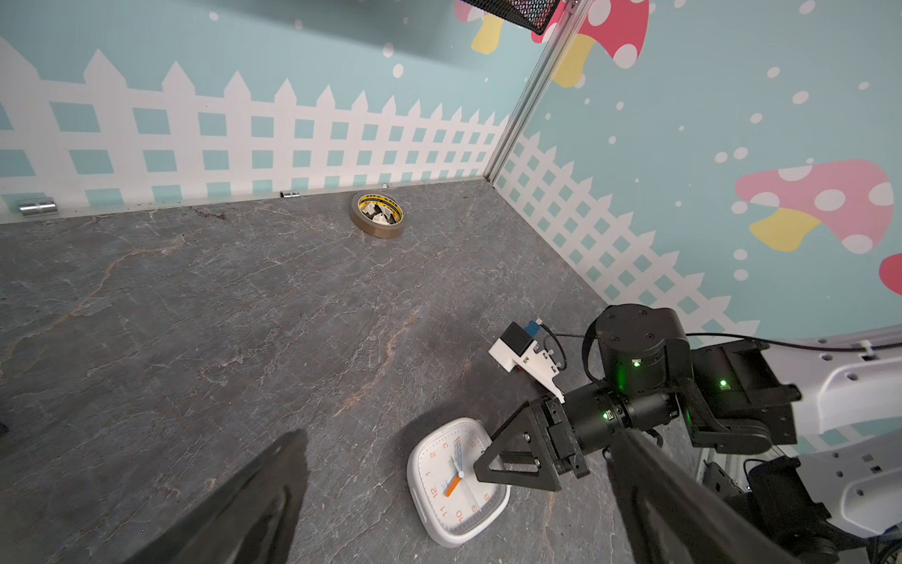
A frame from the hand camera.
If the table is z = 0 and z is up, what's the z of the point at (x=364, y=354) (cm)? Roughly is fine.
~0 cm
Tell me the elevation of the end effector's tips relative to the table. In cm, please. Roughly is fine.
~27 cm
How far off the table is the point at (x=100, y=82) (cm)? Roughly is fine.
~13 cm
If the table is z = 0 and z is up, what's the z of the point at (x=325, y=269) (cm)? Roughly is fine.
~0 cm
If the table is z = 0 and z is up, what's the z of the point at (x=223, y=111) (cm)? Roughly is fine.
~11 cm
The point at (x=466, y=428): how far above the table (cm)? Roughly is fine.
~4 cm
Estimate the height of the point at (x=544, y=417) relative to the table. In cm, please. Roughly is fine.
~12 cm
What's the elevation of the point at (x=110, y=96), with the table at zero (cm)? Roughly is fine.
~12 cm
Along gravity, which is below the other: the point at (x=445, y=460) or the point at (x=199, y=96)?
the point at (x=445, y=460)
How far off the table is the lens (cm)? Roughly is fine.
~36 cm
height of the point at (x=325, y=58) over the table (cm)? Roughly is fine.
~19 cm
